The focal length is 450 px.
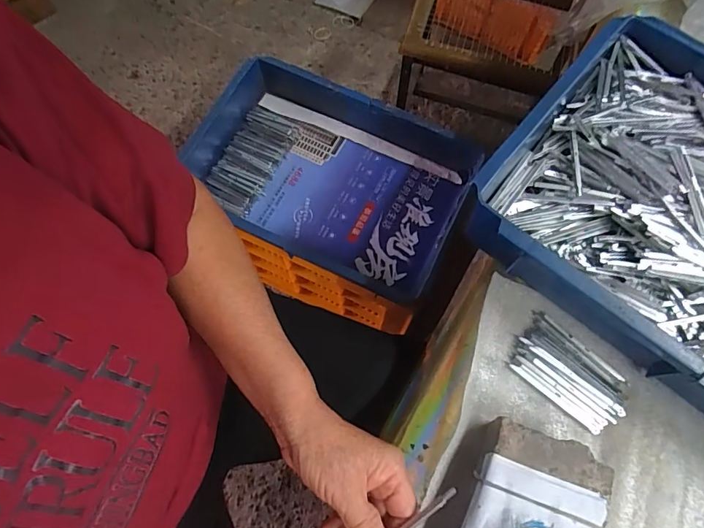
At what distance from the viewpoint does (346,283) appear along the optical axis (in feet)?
2.290

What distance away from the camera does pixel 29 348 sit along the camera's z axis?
7.81 inches

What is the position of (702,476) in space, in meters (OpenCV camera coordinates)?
(0.277, 0.168, 0.341)

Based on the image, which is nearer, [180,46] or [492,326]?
[492,326]

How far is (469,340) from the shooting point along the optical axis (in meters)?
0.401

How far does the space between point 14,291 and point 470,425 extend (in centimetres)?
32.2

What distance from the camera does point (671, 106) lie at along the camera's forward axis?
41.7 centimetres

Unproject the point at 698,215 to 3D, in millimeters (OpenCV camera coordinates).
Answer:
(301, -41, 383)

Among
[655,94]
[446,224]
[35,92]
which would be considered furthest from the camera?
[446,224]

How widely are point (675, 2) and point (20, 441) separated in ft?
2.431

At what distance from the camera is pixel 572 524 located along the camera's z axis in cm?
30.8

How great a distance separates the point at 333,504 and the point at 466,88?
1.042m

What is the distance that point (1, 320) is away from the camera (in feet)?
0.611

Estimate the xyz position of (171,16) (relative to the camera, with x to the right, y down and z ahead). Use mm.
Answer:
(-431, -591, 1109)

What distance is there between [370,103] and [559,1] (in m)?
0.408

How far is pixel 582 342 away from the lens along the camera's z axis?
0.389 meters

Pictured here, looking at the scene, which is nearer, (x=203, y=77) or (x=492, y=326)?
(x=492, y=326)

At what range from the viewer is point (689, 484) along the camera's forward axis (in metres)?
0.339

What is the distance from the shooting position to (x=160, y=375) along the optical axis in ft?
0.903

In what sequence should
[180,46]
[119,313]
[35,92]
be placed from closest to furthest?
[35,92]
[119,313]
[180,46]

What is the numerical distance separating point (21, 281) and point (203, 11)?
3.661ft

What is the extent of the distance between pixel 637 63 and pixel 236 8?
1.004 metres

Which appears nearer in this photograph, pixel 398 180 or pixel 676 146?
pixel 676 146
